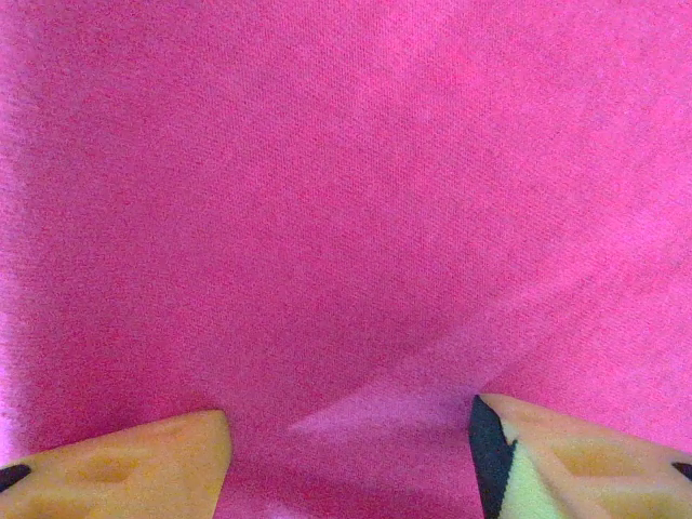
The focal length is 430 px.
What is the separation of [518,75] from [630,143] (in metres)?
0.027

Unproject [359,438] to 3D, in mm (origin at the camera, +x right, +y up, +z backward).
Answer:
(4, -41, -99)

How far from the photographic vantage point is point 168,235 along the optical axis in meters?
0.082

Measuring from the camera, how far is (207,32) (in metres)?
0.073

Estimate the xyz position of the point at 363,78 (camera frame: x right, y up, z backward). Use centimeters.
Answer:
(0.4, 3.3, -7.6)

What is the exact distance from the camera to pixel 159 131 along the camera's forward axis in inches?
3.03

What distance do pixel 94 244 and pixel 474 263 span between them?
0.076 m

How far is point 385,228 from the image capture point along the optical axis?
85mm

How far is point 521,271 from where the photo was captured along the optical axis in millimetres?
89

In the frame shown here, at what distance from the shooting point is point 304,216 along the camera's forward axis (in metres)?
0.083

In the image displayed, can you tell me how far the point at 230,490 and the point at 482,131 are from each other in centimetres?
9.8

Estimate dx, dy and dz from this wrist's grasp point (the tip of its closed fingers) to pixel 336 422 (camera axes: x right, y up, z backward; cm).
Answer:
(-0.2, -0.2, -0.4)

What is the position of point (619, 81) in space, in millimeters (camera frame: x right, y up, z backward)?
(52, 34, -79)

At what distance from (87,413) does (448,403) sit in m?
0.081

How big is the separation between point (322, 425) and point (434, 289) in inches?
1.59

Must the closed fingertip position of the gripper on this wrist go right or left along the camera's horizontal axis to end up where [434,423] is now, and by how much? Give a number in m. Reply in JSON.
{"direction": "right", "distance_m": 0.021}

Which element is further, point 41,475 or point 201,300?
point 201,300

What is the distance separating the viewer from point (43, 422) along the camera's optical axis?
0.093 metres

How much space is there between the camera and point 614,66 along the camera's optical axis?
0.078 meters

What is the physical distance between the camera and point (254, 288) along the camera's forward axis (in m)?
0.087

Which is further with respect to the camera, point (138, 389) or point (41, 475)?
point (138, 389)

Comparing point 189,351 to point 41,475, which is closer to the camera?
point 41,475

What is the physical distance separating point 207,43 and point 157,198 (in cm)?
2.9

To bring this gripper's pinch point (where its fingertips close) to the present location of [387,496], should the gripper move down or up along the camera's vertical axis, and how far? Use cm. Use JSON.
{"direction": "down", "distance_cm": 2.4}

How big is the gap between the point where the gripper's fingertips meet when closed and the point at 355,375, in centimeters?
0.9
